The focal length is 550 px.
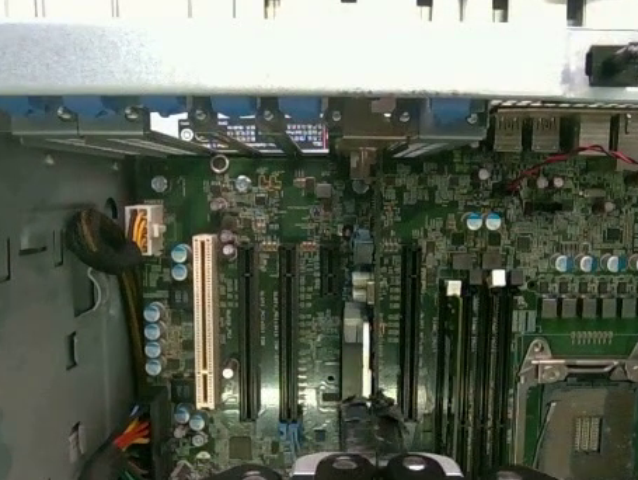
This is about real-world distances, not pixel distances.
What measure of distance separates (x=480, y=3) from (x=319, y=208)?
138mm

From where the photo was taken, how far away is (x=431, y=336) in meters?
0.280

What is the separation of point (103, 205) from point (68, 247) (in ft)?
0.135

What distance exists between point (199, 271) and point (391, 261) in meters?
0.095

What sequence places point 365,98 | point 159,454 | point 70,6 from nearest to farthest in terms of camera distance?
1. point 365,98
2. point 159,454
3. point 70,6

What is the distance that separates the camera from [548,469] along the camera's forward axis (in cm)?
28.3

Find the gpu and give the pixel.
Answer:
[362,354]

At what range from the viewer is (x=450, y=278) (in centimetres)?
27.7

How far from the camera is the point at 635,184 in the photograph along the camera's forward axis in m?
0.268

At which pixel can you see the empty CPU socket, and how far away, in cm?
(588, 432), 28.2 cm

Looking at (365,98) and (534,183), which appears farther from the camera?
(534,183)

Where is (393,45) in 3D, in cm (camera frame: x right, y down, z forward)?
(1.7, -4.3, 12.3)

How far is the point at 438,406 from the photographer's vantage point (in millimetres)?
282

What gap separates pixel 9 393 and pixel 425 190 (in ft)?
0.641

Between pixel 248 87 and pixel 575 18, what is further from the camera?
pixel 575 18

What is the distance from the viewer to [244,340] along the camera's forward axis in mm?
276

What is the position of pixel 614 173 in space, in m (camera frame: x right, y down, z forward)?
(0.149, -0.034, 0.271)

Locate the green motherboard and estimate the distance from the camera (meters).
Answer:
[567, 243], 0.275 meters

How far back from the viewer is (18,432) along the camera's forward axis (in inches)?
7.40

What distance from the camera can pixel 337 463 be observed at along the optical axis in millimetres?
108
